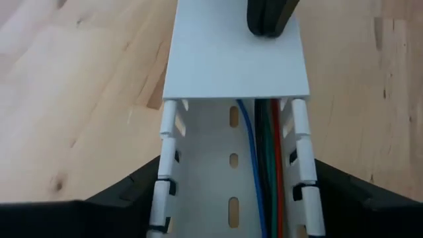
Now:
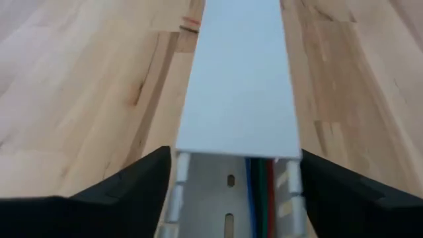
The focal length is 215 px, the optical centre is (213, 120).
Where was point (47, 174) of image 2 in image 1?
[114, 34]
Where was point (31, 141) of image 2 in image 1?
[101, 10]
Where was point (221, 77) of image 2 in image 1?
out of view
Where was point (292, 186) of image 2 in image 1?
moved
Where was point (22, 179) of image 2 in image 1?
[95, 36]
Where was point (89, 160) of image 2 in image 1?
[149, 26]
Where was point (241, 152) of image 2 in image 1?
moved
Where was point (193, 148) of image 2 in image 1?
moved
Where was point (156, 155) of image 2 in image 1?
on the gripper
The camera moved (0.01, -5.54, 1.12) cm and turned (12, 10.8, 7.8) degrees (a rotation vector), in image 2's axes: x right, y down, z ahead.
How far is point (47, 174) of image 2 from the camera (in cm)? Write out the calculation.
Match in image 1: (114, 34)
Lens distortion: small
With the camera's turn undone = (114, 34) rotated by (-12, -10.8, -7.8) degrees = (58, 94)
Parallax in y = 94 − 174 = -80 px
Pixels from centre = 94 − 120 = -26 px
Depth = (focal length × move down − pixels from centre × move ahead) / parallax = (215 × (-5.54) − (-26) × 1.12) / (-80) = (-1191.1 − (-29.12)) / (-80) = -1161.98 / (-80) = 14.5 cm
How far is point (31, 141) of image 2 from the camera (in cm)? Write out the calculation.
Match in image 1: (101, 10)
Lens distortion: small
With the camera's turn undone = (101, 10) rotated by (-12, -10.8, -7.8) degrees = (43, 71)
Parallax in y = 71 − 141 = -70 px
Pixels from centre = 71 − 120 = -49 px
Depth = (focal length × move down − pixels from centre × move ahead) / parallax = (215 × (-5.54) − (-49) × 1.12) / (-70) = (-1191.1 − (-54.88)) / (-70) = -1136.22 / (-70) = 16.2 cm
